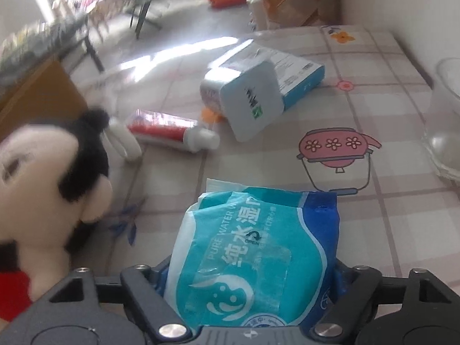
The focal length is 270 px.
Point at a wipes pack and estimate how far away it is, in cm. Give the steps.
Location: (253, 254)
Opposite edges: (172, 251), (333, 269)
Apparent size = √((333 − 172)² + (269 − 251)²) = 162 px
Real size ≈ 6.8 cm
Depth = focal length × real size ÷ apparent size = 270 × 6.8 ÷ 162 = 11.3 cm
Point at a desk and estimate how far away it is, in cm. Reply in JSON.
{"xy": [431, 232], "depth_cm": 15.1}
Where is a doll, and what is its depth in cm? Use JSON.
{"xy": [39, 182], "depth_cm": 13.7}
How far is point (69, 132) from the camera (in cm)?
17.6
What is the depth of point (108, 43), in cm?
199.4
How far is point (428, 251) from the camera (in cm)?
14.3
